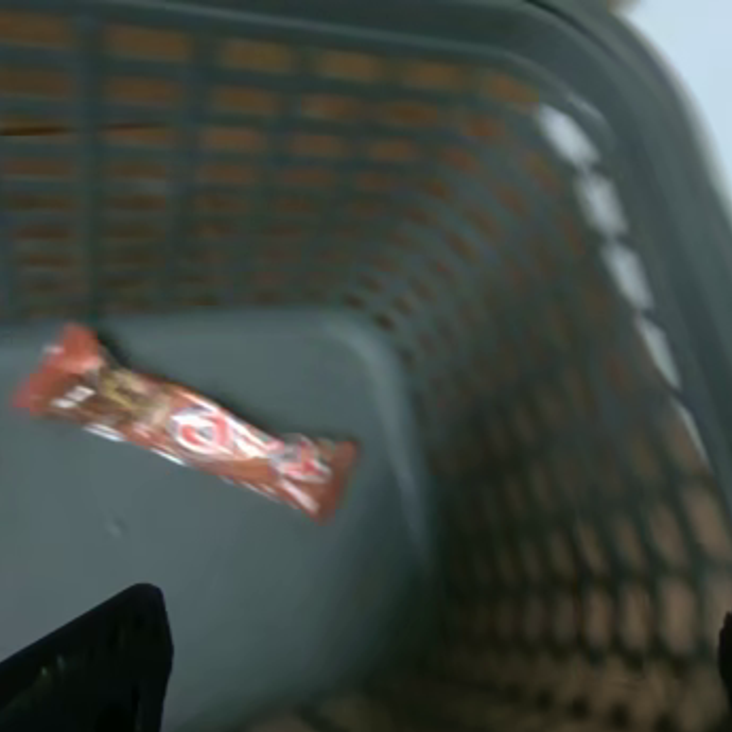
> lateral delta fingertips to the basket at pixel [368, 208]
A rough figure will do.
Approximately 4 centimetres to the left.
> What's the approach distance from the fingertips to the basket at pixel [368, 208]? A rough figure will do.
Approximately 28 centimetres.
